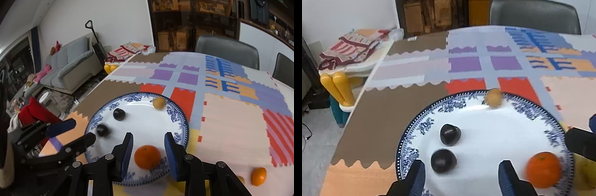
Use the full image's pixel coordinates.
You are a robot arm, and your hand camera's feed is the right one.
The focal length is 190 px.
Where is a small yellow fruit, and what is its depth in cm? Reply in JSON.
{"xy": [493, 98], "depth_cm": 27.4}
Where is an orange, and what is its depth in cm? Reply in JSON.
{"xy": [544, 169], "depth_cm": 17.2}
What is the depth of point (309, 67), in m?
1.251
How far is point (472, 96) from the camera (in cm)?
29.1
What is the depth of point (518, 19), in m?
0.555
